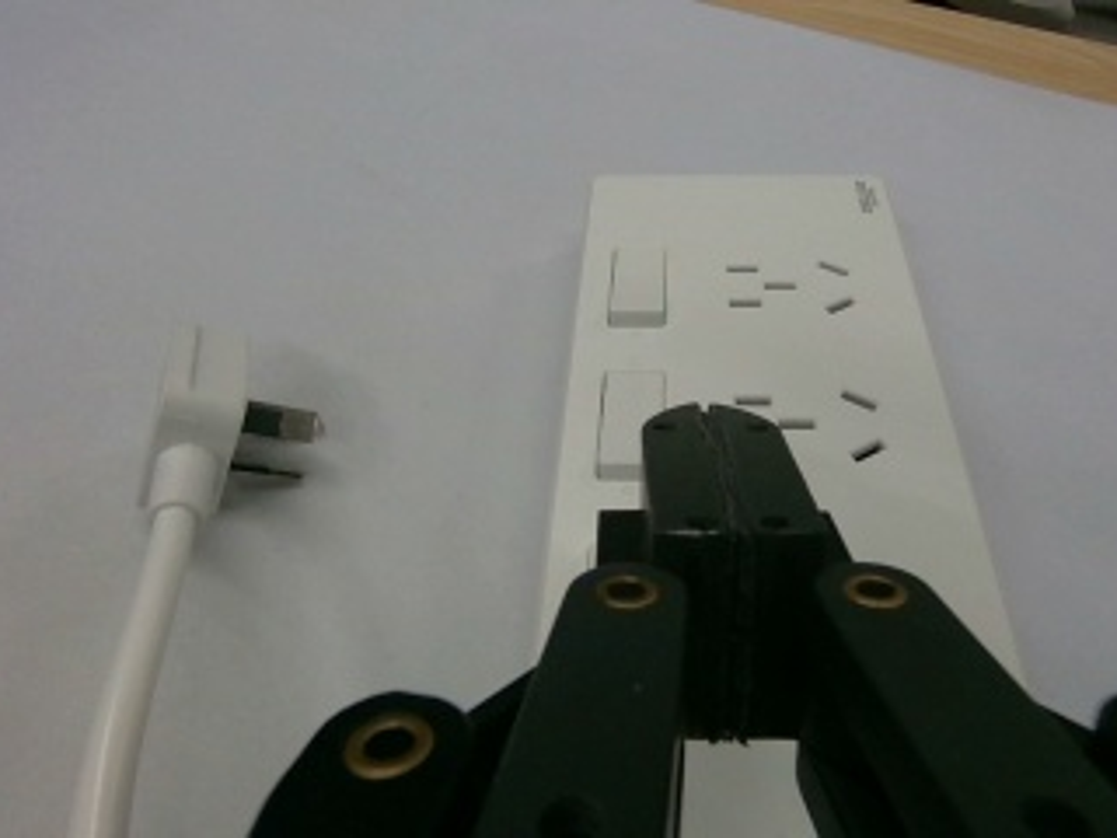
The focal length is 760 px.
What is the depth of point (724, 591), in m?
0.078
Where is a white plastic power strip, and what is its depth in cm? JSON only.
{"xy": [748, 309], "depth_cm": 18.5}
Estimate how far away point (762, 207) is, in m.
0.209
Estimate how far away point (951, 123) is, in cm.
27.6
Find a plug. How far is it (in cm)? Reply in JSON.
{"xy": [211, 413], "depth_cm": 15.8}
